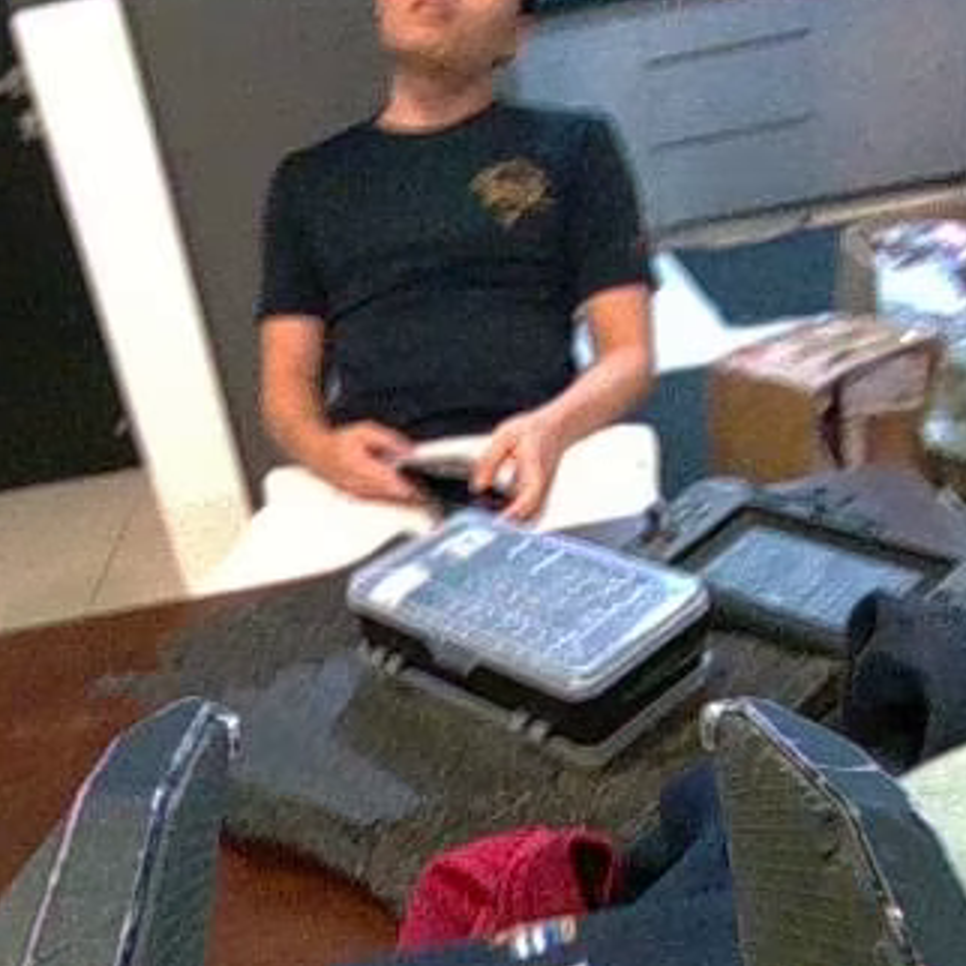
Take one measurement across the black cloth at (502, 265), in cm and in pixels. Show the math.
Physical size: about 42.0 cm
Endpoints: (260, 302), (642, 244)
Size in pixels = sqrt((642 - 260)^2 + (302 - 244)^2) = 386 px
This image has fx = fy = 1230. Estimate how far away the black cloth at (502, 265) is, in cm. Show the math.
Depth = focal length * physical size / size in pixels = 1230 * 42.0 / 386 = 133.8 cm
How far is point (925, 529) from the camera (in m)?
0.635
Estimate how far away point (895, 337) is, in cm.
164.2
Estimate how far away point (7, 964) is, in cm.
7.5
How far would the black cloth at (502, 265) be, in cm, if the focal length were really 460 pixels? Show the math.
Depth = focal length * physical size / size in pixels = 460 * 42.0 / 386 = 50.1 cm
